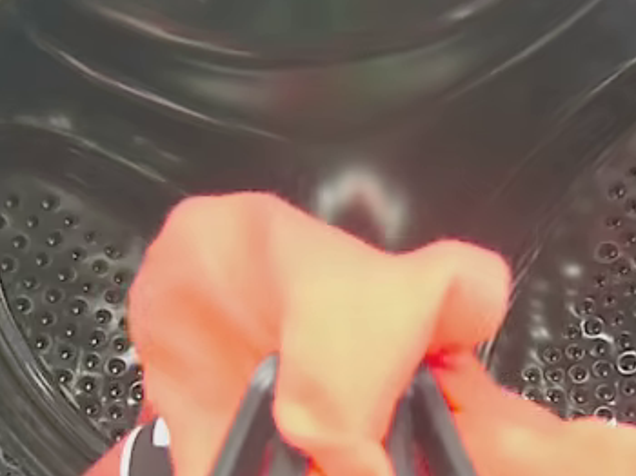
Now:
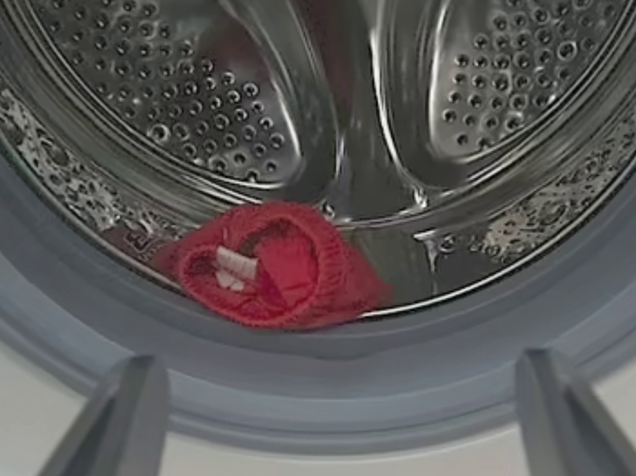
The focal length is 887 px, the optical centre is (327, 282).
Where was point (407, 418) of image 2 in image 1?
out of view
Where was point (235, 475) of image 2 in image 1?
out of view
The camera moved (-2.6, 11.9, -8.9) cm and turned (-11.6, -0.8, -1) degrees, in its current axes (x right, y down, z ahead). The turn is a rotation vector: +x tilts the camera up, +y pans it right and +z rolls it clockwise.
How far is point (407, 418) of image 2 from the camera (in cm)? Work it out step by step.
Match in image 1: out of view, so can't triangulate
Depth by eye ≈ 36.4 cm
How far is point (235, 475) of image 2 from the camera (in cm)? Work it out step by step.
Match in image 1: out of view, so can't triangulate
Depth by eye ≈ 37.5 cm
